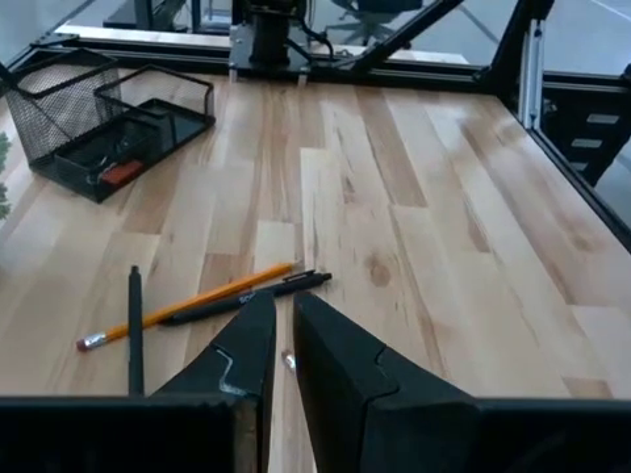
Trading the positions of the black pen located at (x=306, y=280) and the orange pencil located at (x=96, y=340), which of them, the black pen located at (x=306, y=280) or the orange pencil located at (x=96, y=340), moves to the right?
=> the orange pencil
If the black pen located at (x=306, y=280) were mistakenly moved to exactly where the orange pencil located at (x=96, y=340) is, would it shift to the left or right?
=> left
